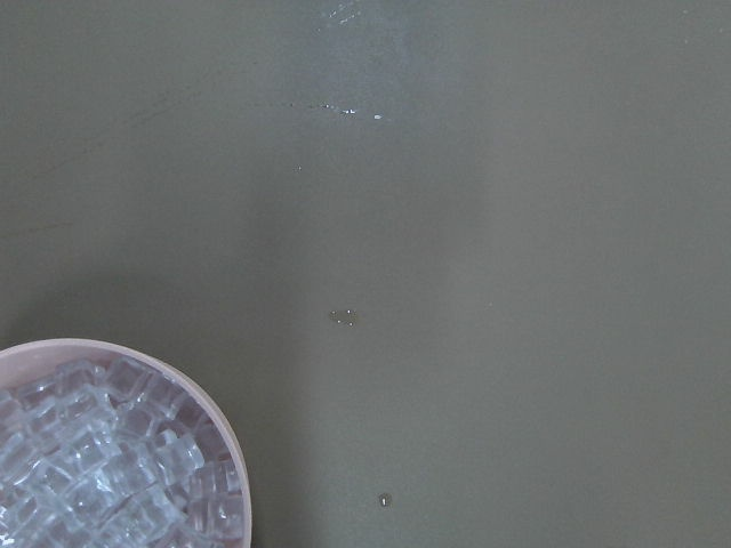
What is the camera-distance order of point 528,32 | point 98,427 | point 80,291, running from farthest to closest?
point 528,32 > point 80,291 > point 98,427

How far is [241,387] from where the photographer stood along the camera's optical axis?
1.248 ft

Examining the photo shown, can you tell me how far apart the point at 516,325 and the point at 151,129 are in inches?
12.15

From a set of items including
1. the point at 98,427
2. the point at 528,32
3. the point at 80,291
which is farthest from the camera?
the point at 528,32

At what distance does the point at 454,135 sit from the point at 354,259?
0.12 metres

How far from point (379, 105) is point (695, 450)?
0.35m

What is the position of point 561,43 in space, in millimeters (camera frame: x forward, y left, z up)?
(410, -151, 178)

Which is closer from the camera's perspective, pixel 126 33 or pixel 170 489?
pixel 170 489

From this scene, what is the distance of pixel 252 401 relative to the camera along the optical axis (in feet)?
1.25

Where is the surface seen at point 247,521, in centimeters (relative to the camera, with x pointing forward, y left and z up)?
(29.7, 6.7, -14.0)

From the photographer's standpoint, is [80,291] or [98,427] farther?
[80,291]

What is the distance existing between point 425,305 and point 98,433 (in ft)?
0.75

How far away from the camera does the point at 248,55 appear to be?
401 millimetres

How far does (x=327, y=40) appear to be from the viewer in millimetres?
404

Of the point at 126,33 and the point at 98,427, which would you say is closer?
the point at 98,427

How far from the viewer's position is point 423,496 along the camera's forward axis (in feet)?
1.24

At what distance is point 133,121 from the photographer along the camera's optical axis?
1.293 ft

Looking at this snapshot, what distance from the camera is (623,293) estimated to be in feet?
1.30

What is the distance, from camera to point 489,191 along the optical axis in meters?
0.40

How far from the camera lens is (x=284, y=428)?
0.38 m

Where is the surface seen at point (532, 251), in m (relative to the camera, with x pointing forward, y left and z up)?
(0.396, -0.124, 0.015)

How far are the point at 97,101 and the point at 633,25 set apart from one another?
41.6 cm

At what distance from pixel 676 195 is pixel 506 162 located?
13.3cm
